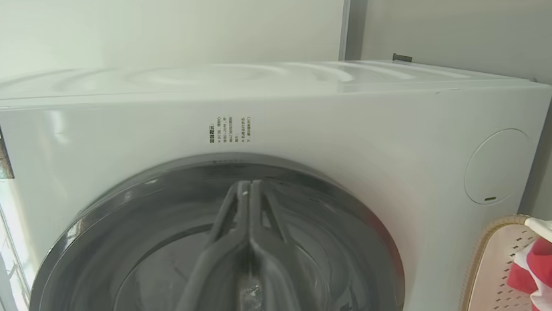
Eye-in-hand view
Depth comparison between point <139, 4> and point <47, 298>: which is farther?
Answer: It would be point <139, 4>.
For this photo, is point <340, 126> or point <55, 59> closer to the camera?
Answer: Closer: point <340, 126>
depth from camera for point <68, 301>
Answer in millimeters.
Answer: About 384 mm.
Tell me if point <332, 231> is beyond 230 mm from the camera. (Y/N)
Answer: Y
